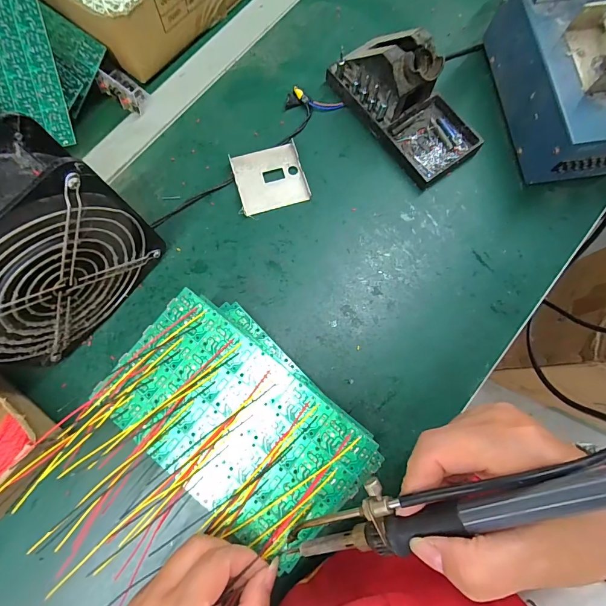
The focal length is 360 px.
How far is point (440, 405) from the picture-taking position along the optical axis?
318 mm

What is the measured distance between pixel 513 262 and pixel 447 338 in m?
0.106

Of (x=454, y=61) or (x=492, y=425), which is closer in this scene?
(x=492, y=425)

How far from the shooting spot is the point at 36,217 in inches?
8.31

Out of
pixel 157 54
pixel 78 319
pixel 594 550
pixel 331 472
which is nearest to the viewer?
pixel 594 550

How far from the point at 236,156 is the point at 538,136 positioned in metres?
0.292

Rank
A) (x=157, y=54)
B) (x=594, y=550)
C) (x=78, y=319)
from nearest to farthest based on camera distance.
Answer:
(x=594, y=550) → (x=78, y=319) → (x=157, y=54)

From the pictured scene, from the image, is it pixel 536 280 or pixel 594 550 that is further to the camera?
pixel 536 280

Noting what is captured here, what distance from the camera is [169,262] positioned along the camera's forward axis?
0.350 metres

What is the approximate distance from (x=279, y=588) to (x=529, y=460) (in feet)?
0.684

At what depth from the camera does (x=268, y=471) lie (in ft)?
0.802

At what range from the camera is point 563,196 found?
370mm

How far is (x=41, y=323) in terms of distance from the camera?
271 millimetres

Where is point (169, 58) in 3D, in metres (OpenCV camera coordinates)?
(-0.149, -0.273, 0.400)

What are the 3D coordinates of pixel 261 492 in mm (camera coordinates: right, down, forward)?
(-28, 127, 242)

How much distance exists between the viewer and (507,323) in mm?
336

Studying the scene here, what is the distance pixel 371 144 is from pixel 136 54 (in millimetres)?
259

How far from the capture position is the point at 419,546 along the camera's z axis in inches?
6.66

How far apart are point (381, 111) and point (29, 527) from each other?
19.28 inches

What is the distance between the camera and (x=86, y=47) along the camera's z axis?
1.244 ft

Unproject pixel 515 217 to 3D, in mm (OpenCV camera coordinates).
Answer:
(216, -87, 365)

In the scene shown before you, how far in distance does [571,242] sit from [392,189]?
7.27 inches
